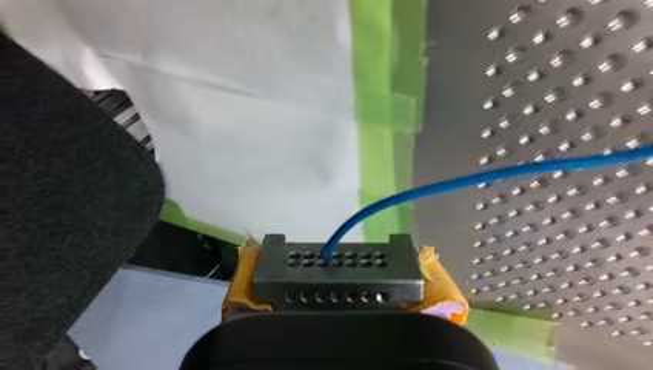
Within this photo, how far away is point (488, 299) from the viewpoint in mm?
378

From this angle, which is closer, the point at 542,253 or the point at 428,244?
the point at 542,253

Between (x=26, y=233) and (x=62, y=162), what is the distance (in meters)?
0.072

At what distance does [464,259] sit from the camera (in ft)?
1.163

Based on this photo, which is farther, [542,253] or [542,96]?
[542,253]

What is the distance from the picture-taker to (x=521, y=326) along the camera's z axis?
14.77 inches

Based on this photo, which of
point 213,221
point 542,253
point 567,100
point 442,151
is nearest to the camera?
point 567,100

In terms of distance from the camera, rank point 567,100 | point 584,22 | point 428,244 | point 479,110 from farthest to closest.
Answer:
point 428,244 > point 479,110 > point 567,100 > point 584,22

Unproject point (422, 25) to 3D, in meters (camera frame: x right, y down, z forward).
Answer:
(0.048, -0.088, 0.237)

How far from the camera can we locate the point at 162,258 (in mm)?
834

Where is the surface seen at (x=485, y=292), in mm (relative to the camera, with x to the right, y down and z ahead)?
(126, 75, 371)

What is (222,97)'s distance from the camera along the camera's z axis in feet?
1.196

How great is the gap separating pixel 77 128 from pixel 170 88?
0.122 m

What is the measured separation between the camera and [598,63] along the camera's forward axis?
211 mm

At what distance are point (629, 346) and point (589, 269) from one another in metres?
0.087

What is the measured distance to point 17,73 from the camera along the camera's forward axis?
432 mm

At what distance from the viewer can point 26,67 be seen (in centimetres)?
43.8

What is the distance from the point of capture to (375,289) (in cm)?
11.1

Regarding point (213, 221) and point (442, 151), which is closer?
point (442, 151)

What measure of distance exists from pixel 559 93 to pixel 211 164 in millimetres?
307

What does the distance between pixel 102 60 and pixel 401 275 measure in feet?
1.355

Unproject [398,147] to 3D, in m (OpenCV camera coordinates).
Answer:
(0.046, -0.033, 0.304)

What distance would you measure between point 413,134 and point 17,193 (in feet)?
1.138
